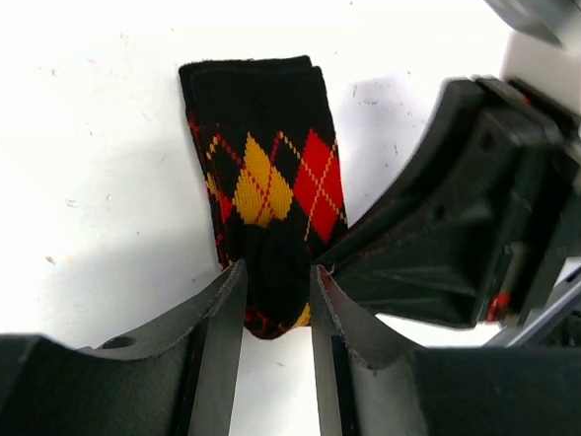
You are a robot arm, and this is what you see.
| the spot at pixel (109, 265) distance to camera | 16.9 cm |
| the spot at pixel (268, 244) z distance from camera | 18.4 cm |
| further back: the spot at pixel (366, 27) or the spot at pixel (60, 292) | The spot at pixel (366, 27) |
